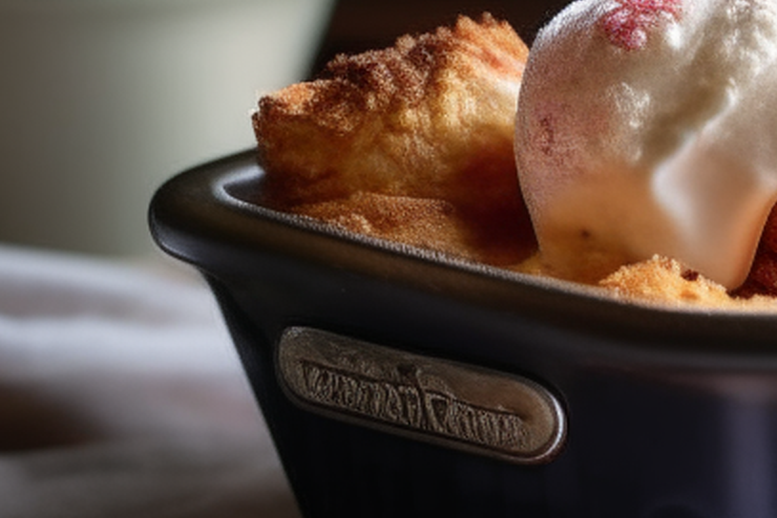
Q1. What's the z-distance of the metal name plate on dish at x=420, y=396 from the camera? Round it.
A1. approximately 22 inches

